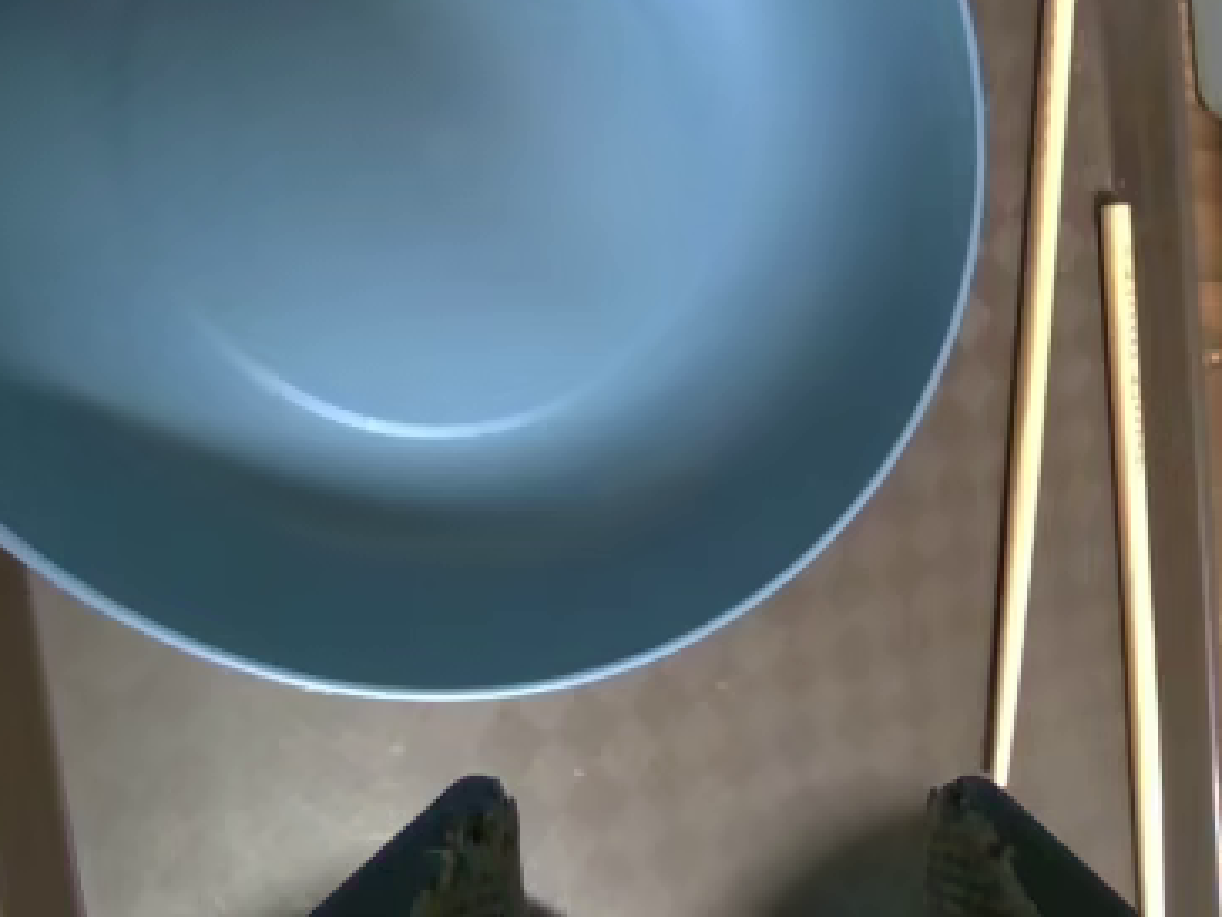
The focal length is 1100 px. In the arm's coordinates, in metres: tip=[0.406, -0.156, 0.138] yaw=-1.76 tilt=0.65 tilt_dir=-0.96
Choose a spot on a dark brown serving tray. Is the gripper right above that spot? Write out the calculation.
Dark brown serving tray: at (176, 794)
Where the gripper would land: (433, 646)
Error right in the picture ≈ -0.038 m
Error up in the picture ≈ -0.034 m
Picture right, in the arm's axes = (cos(yaw), sin(yaw)) = (cos(-1.76), sin(-1.76)) = (-0.188, -0.982)
Picture up, in the arm's axes = (-sin(yaw), cos(yaw)) = (0.982, -0.188)
Move = error right × picture right + error up × picture up = -0.038 × (-0.188, -0.982) + (-0.034) × (0.982, -0.188) = (-0.026, 0.044) m
Target = tip + move = (0.406, -0.156) + (-0.026, 0.044) = (0.380, -0.112) m
Distance to move = √((-0.026)² + 0.044²) = 0.051 m
Lined up (within 0.02 m)? 0.051 ≥ 0.02, so no
